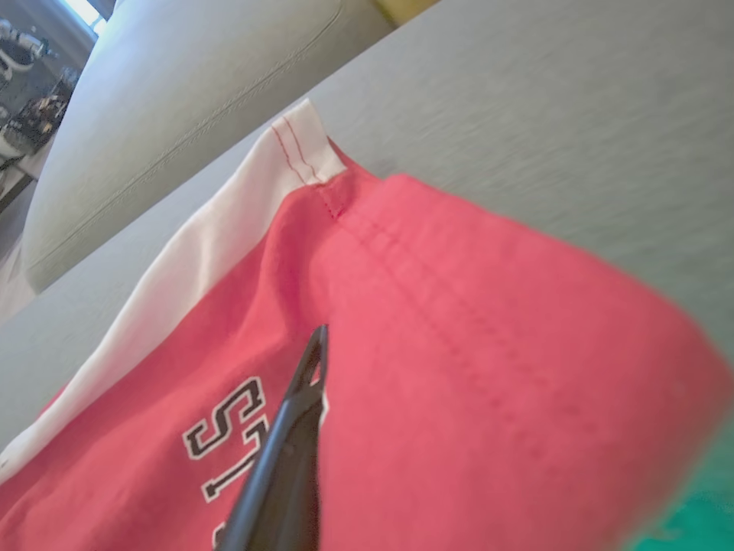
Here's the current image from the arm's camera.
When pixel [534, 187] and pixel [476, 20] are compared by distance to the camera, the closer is pixel [534, 187].
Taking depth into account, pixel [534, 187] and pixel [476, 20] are 11.6cm apart.
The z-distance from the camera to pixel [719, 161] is 9.9cm.
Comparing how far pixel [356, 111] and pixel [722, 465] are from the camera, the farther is pixel [356, 111].
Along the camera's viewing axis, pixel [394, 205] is 11.5cm out.
